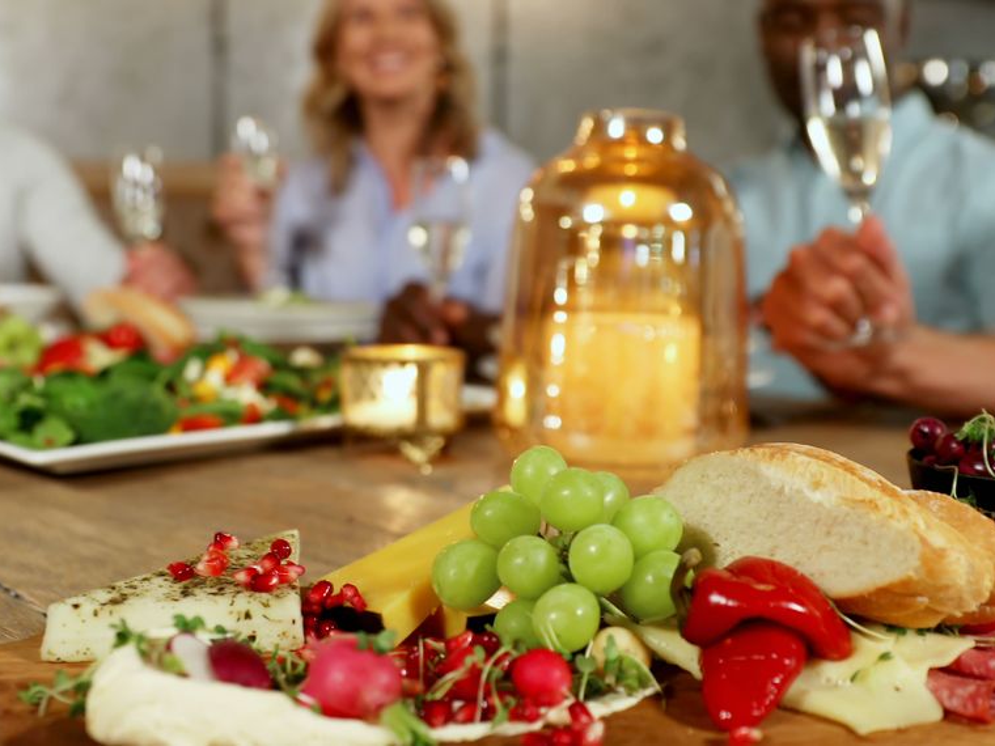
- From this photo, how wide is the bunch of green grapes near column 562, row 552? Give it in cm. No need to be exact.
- 10 cm
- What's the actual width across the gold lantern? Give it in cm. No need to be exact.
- 14 cm
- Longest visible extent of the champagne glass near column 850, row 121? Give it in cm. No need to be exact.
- 19 cm
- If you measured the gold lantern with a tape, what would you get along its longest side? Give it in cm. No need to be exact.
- 21 cm
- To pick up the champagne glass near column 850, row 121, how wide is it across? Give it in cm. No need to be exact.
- 5 cm
